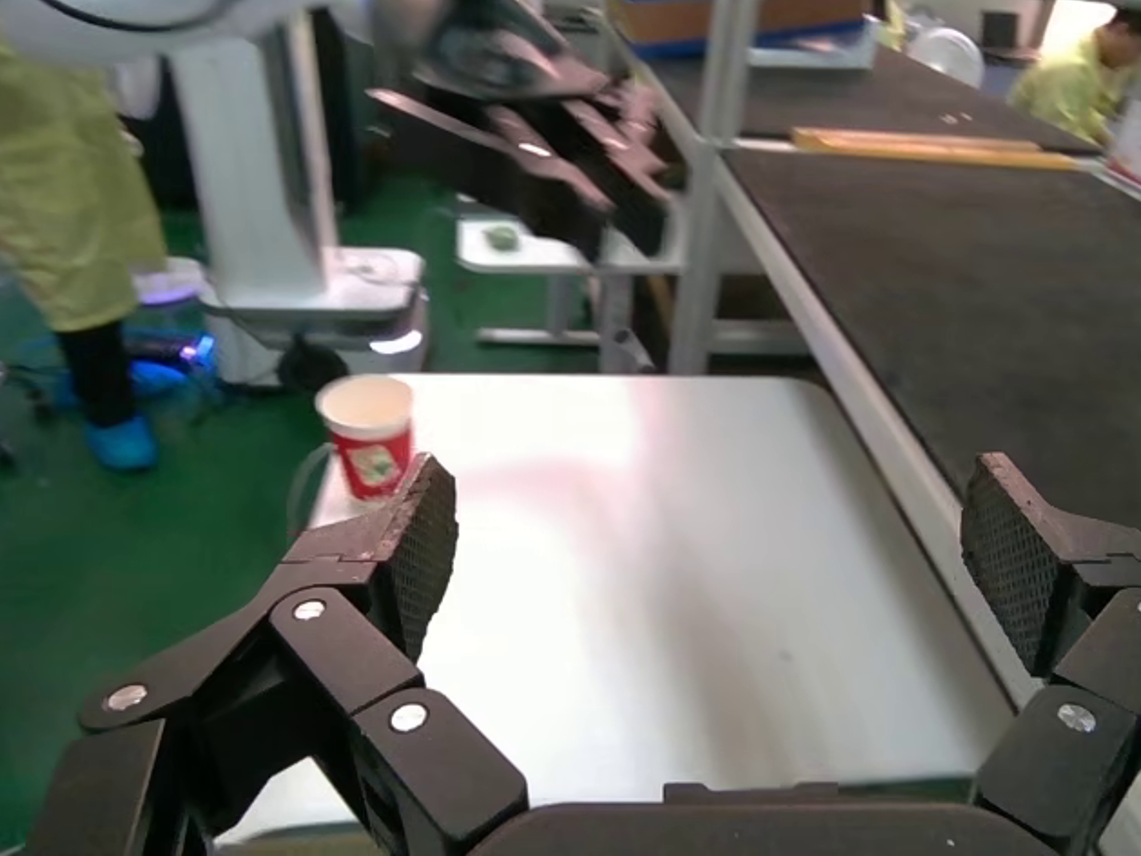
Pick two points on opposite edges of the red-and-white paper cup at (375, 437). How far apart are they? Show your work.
Physical size: about 7.2 cm
Opposite edges: (331, 437), (410, 437)
Size in the image = 410 - 331 = 79 px
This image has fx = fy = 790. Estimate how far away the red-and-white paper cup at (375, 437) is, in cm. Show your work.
Distance from the camera = focal length * physical size / size in the image = 790 * 7.2 / 79 = 72.0 cm
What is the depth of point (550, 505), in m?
0.815
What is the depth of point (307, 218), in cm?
220.4
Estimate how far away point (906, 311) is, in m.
0.702
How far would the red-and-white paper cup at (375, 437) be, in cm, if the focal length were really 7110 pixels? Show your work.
Distance from the camera = focal length * physical size / size in the image = 7110 * 7.2 / 79 = 648.0 cm
